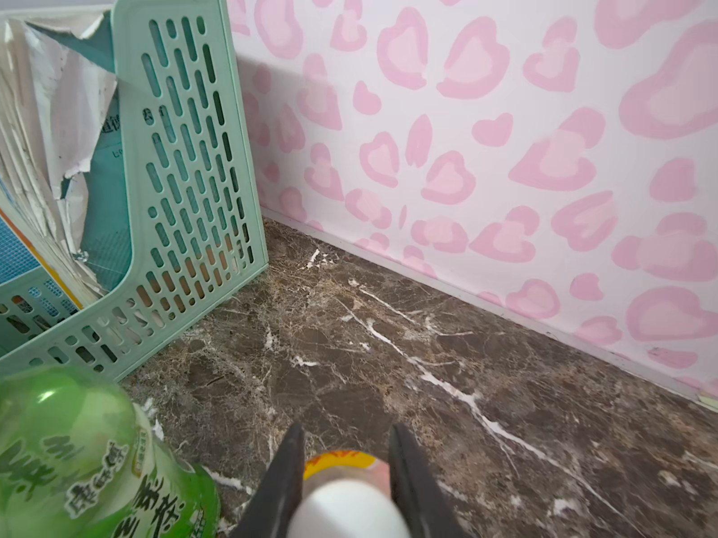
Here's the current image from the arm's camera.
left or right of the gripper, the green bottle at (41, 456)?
Left
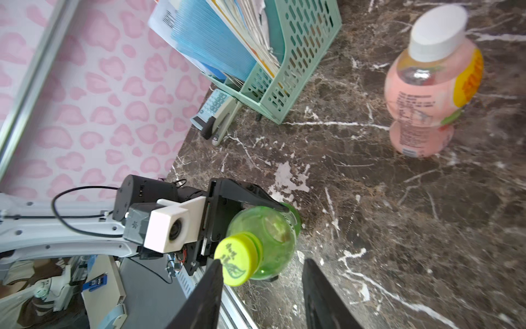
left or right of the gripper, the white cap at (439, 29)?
Right
